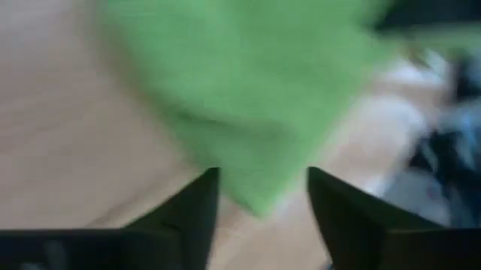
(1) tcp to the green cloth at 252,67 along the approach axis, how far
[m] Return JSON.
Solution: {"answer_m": 0.071}
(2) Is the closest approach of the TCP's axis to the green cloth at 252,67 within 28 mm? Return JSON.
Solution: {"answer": false}
